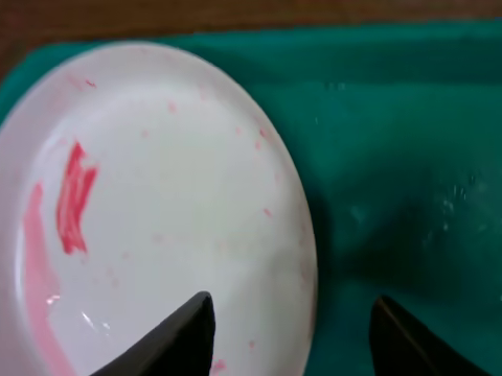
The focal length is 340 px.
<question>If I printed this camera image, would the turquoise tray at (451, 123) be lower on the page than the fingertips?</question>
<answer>No</answer>
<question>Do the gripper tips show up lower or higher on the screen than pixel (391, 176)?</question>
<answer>Lower</answer>
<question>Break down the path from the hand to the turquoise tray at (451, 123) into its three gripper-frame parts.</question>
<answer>Right: 2.2 inches, up: 1.6 inches, forward: 1.9 inches</answer>
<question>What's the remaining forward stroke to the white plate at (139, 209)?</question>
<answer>2.6 inches</answer>
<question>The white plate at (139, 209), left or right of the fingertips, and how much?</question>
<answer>Left: 2.8 inches</answer>
